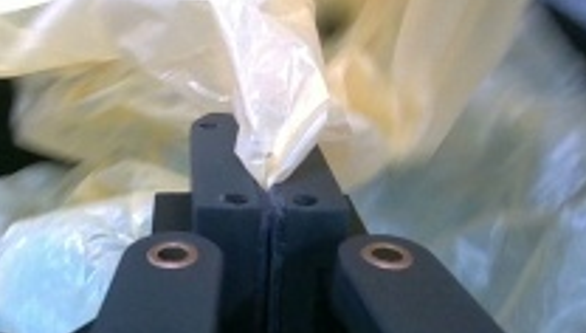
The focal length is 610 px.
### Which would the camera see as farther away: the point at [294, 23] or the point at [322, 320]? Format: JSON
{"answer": "point at [294, 23]"}

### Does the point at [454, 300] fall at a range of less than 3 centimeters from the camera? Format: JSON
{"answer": false}

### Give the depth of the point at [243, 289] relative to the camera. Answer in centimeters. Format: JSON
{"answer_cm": 8.8}

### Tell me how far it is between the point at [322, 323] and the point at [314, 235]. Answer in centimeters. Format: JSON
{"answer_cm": 1.3}

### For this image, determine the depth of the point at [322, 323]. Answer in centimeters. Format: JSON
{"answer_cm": 8.8}

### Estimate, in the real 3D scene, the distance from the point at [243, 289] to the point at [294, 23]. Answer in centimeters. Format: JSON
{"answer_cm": 5.1}

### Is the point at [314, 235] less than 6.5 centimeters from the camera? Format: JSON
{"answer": false}

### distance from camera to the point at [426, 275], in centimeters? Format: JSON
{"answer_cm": 7.9}

